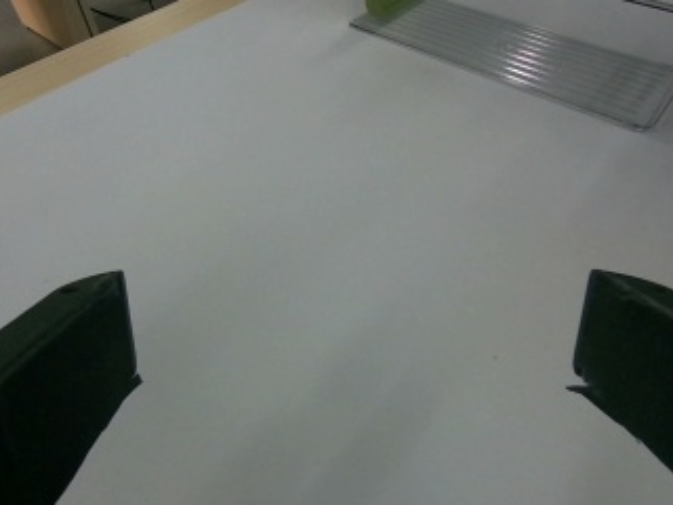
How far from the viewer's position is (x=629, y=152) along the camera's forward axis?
0.30 meters

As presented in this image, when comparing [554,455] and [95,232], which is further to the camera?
[95,232]

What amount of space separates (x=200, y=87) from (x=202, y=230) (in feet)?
0.48

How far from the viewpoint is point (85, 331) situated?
7.3 cm

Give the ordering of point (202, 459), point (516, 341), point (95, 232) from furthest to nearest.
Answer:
point (95, 232) > point (516, 341) > point (202, 459)

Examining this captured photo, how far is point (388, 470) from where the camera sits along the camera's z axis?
17.9 cm

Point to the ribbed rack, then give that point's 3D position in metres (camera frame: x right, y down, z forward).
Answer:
[545, 64], at (0.166, -0.150, 0.368)

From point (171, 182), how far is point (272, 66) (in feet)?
0.47

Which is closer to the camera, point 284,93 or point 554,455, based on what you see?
point 554,455

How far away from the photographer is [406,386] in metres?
0.20

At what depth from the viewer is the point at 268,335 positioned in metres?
0.21

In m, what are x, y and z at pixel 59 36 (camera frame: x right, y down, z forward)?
(-1.024, -0.799, 1.636)

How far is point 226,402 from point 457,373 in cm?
10.2

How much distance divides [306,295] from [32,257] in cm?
14.9

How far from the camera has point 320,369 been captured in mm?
204

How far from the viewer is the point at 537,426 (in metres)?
0.19

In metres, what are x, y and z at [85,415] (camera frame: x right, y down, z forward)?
(-0.041, 0.027, 0.072)

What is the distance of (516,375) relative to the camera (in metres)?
0.20
